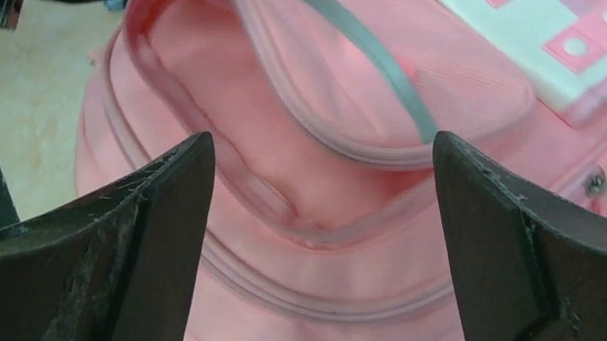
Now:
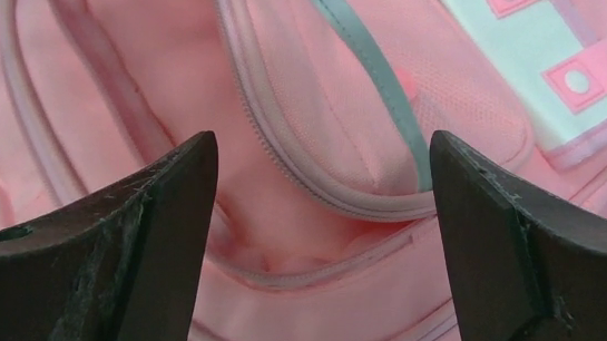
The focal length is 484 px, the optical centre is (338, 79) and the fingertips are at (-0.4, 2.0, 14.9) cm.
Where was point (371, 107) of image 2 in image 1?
[377, 87]
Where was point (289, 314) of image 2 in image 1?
[343, 267]
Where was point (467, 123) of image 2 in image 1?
[466, 91]
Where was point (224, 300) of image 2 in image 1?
[291, 259]
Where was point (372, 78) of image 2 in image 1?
[377, 66]
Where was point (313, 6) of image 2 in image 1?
[325, 20]
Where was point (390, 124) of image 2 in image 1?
[393, 96]
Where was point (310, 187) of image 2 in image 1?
[338, 151]
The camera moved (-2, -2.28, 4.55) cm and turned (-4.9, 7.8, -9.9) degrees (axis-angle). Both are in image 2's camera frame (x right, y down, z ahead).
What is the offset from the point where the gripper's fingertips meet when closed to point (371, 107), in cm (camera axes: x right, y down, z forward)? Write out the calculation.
Match in image 1: (377, 87)
Lens distortion: small
Corrected for the turn = (377, 87) rotated by (4.9, -7.8, 9.9) degrees = (313, 47)
Shift in y = 47 − 107 = -60 px
Pixels from centre = 47 − 79 = -32 px
Depth = (focal length × move down − pixels from centre × move ahead) ÷ shift = (484 × (-2.28) − (-32) × 4.55) ÷ (-60) = (-1103.52 − (-145.6)) ÷ (-60) = -957.92 ÷ (-60) = 16.0 cm
Right of the camera = (x − centre x) × depth ÷ focal length = (371 − 338) × 16.0 ÷ 484 = 1.1 cm
Down from the camera = (y − centre y) × depth ÷ focal length = (107 − 79) × 16.0 ÷ 484 = 0.9 cm
Offset = (right, down, depth) − fingertips = (1.1, 0.9, 16.0) − (-0.4, 2.0, 14.9) = (1.5, -1.1, 1.1) cm
Between the fingers? maybe
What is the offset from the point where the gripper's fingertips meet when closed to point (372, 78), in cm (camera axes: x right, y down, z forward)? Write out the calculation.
Match in image 1: (377, 66)
Lens distortion: small
Corrected for the turn = (377, 66) rotated by (4.9, -7.8, 9.9) degrees = (317, 26)
Shift in x = 317 − 372 = -55 px
Pixels from centre = 317 − 338 = -21 px
Depth = (focal length × move right − pixels from centre × move ahead) ÷ shift = (484 × (-2) − (-21) × 4.55) ÷ (-55) = (-968 − (-95.55)) ÷ (-55) = -872.45 ÷ (-55) = 15.9 cm
Right of the camera = (x − centre x) × depth ÷ focal length = (372 − 338) × 15.9 ÷ 484 = 1.1 cm
Down from the camera = (y − centre y) × depth ÷ focal length = (78 − 79) × 15.9 ÷ 484 = 0.0 cm
Offset = (right, down, depth) − fingertips = (1.1, 0.0, 15.9) − (-0.4, 2.0, 14.9) = (1.5, -2.0, 1.0) cm
Between the fingers? no
